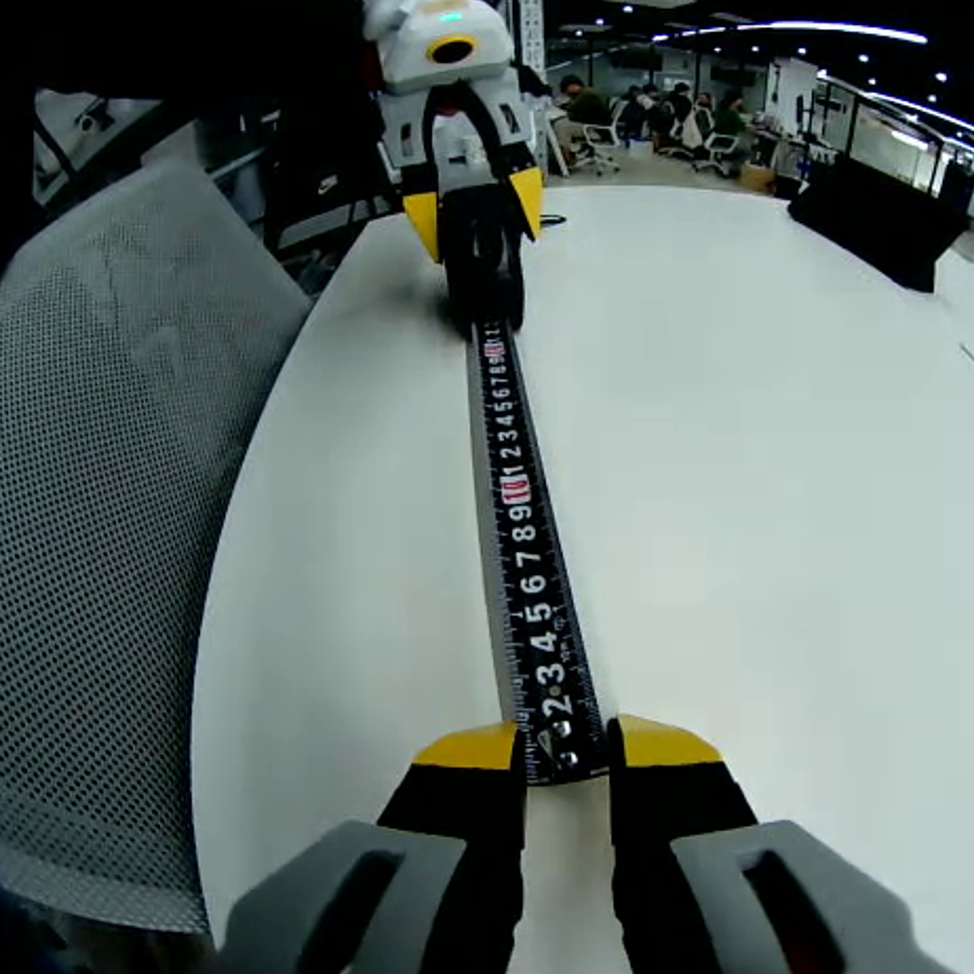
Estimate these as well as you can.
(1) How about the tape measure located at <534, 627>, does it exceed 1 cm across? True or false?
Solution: true
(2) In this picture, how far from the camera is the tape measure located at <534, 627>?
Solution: 131 mm
